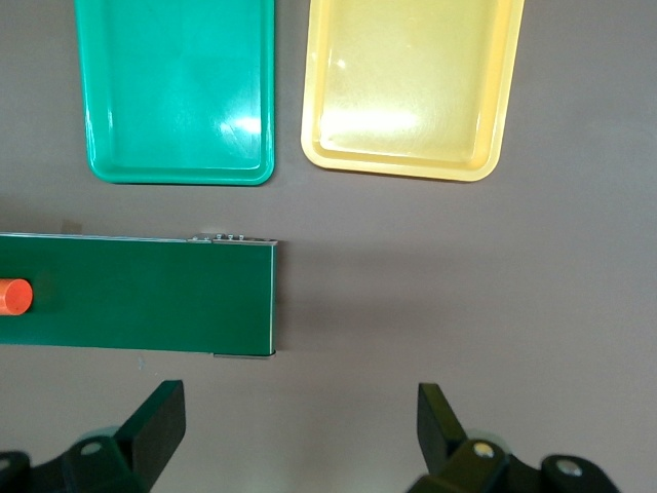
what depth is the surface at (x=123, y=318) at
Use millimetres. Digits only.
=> 520
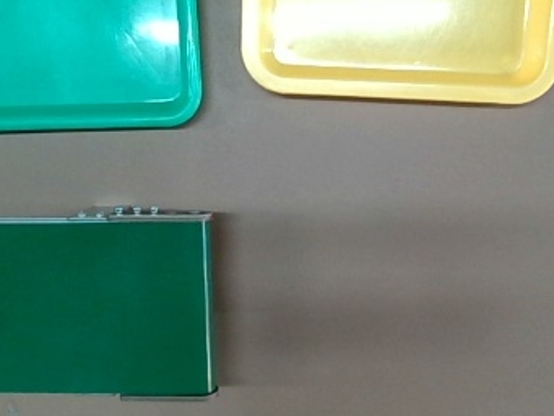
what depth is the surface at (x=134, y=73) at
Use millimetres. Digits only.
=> 563
